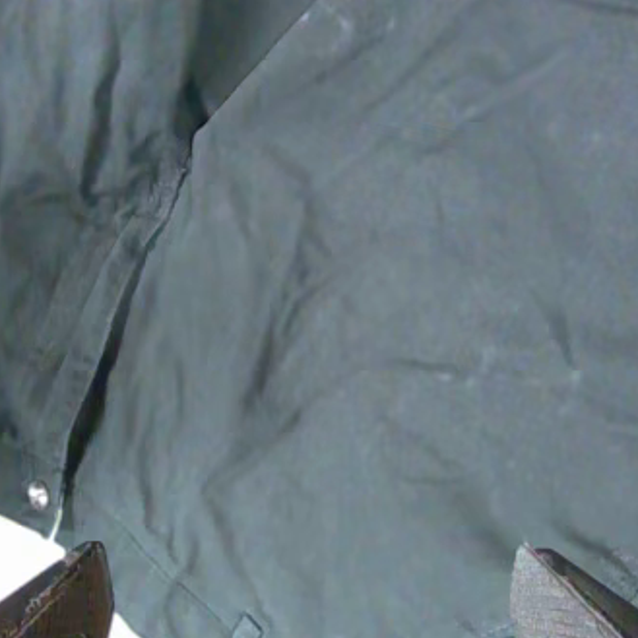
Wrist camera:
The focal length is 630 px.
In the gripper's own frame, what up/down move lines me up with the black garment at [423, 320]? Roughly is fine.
The gripper should go 3 centimetres down.
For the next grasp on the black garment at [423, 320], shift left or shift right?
Looks like right.
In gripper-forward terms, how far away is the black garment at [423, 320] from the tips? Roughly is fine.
Roughly 17 centimetres.
